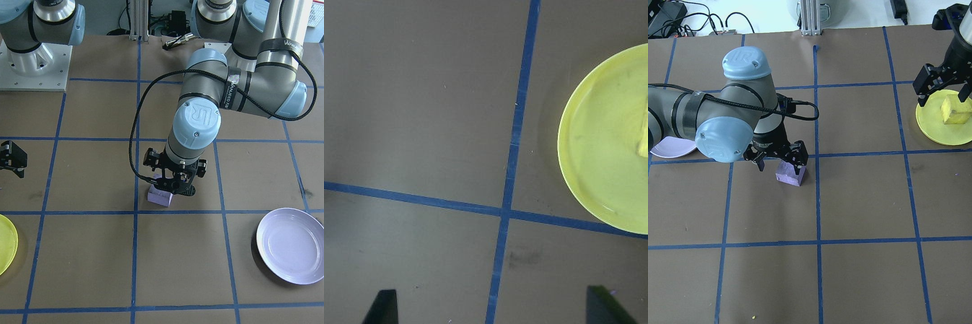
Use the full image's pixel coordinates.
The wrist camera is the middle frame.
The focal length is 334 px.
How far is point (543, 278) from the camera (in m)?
0.373
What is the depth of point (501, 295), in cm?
38.2
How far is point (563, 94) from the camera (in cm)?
33.4
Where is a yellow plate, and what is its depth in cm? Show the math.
Position in the image: (593, 145)
Opposite edges: (626, 50), (626, 230)
Size in pixels = 230 − 50 = 180 px
True size ≈ 17.6 cm
Depth = focal length × true size / size in pixels = 334 × 17.6 / 180 = 32.7 cm
